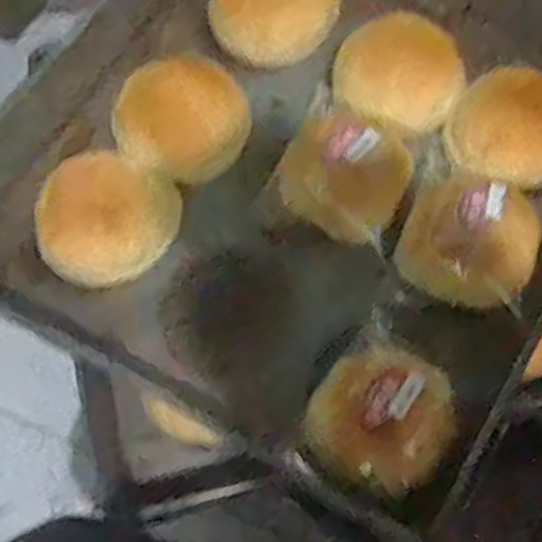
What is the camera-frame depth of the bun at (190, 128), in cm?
55.8
